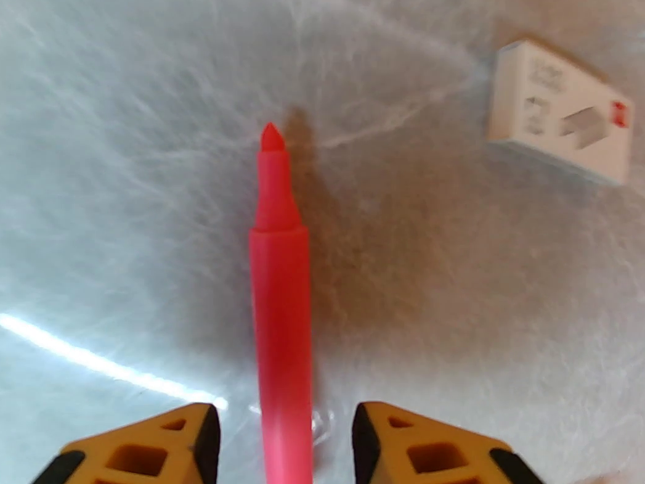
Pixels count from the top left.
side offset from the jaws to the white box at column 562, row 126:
Right: 8.1 cm
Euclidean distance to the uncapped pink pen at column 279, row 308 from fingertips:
2.5 cm
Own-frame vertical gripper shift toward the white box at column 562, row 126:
Up
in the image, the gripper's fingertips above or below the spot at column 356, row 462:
Above
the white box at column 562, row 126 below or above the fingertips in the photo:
Above
